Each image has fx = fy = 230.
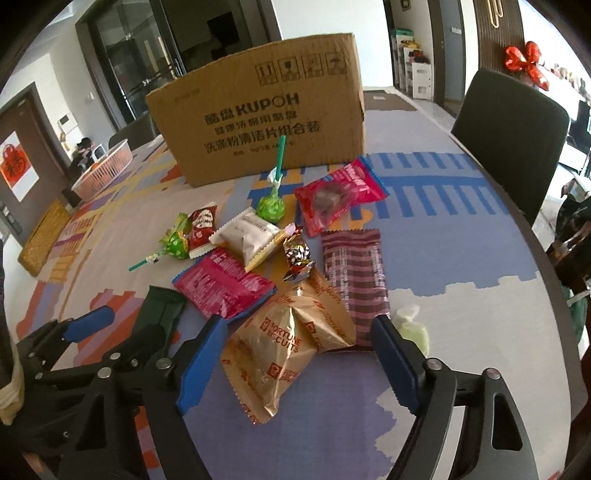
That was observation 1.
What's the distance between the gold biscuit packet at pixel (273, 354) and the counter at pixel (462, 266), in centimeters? 15
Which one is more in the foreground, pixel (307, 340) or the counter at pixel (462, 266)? pixel (307, 340)
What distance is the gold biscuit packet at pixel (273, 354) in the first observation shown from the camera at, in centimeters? 10
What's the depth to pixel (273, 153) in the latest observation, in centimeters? 24
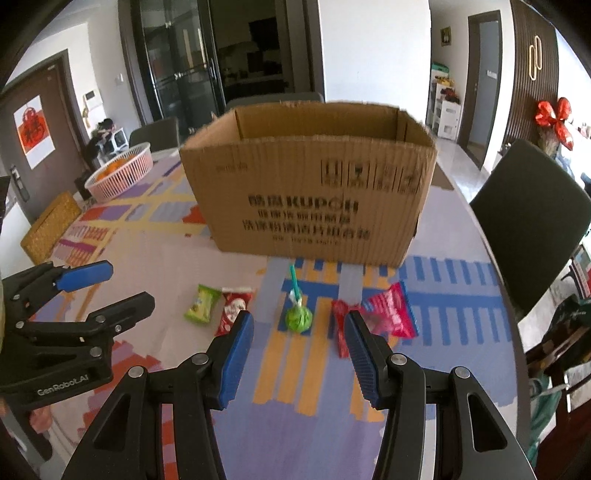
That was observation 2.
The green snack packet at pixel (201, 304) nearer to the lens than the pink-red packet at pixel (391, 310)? no
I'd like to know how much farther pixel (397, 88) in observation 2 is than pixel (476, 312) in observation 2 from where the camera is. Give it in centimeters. 74
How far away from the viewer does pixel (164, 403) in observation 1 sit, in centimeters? 5
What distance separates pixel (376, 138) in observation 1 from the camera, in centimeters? 28
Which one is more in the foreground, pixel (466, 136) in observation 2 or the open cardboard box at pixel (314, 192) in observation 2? open cardboard box at pixel (314, 192) in observation 2
